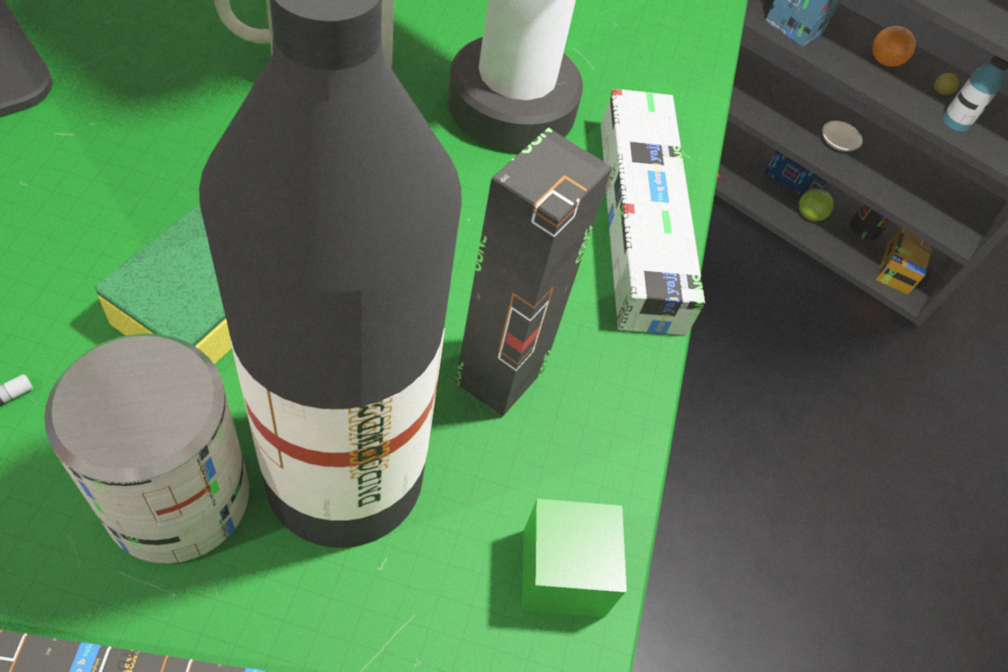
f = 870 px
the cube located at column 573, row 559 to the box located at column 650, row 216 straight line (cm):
24.8
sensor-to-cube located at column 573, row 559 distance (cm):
43.1
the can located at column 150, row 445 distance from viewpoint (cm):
36.5
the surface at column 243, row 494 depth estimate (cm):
45.2
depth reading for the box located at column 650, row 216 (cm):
57.6
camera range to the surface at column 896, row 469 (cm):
152.9
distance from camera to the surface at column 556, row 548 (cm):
43.2
